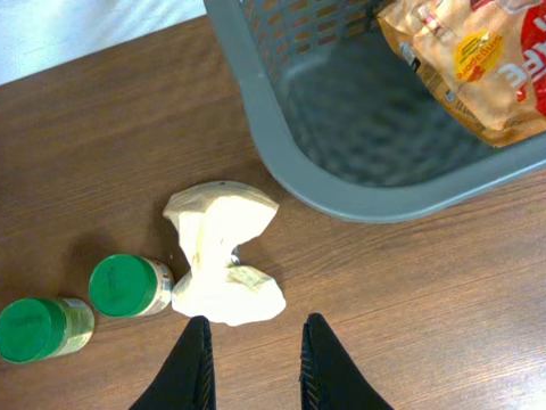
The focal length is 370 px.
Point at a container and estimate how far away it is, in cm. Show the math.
Pixel: (44, 326)
Endpoints: (44, 298), (44, 358)
Size in pixels = 358 - 298 = 60 px
Real size ≈ 6.1 cm
Depth = focal length * real size / size in pixels = 370 * 6.1 / 60 = 37.6 cm
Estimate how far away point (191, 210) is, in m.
0.420
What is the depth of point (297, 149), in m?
0.198
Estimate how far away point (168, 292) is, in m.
0.440
